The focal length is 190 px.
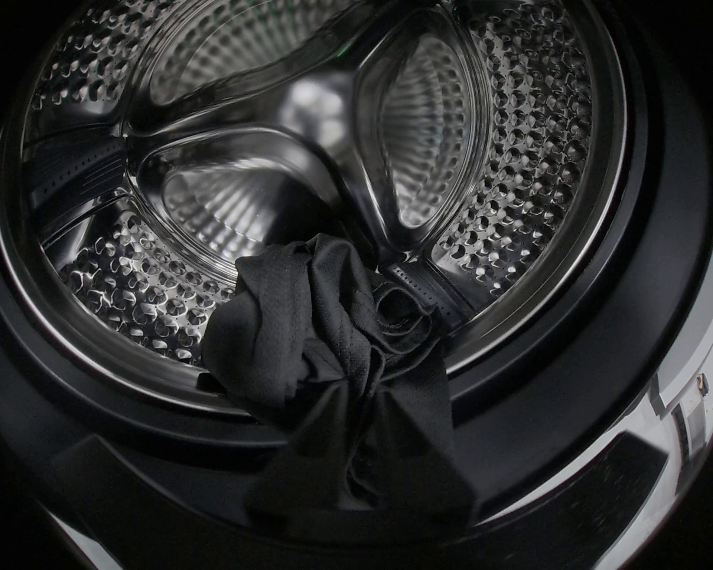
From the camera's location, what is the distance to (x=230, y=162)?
0.592 feet

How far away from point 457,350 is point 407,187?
0.230m

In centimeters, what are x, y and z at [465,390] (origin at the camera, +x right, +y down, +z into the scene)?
(5.8, 5.6, 8.6)

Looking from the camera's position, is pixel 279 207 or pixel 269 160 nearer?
pixel 269 160

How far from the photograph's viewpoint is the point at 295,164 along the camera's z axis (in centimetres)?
19.6

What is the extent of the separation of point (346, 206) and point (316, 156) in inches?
2.80

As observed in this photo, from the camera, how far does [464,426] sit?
7.4 cm

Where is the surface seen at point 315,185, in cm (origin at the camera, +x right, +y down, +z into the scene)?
(-4.9, -12.0, 21.5)

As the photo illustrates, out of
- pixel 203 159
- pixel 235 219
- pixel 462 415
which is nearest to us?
pixel 462 415

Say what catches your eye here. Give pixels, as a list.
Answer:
- drum (519,148)

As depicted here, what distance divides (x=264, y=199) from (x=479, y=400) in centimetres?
28.5

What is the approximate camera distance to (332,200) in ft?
0.753

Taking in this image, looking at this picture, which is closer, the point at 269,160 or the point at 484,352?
the point at 484,352

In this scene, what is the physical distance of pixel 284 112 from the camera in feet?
0.510

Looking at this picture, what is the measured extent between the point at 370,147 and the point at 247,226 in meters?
0.190

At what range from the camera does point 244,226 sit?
24.0 cm

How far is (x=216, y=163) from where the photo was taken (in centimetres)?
17.7

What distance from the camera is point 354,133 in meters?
0.179
